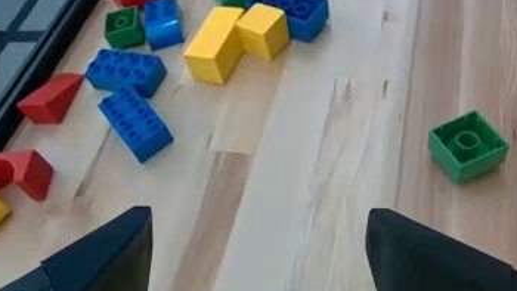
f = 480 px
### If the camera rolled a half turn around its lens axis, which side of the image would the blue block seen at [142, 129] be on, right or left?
Right

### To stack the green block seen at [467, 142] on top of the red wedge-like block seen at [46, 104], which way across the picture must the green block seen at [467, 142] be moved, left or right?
Left

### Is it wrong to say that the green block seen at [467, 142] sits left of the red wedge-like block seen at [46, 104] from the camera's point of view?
Yes

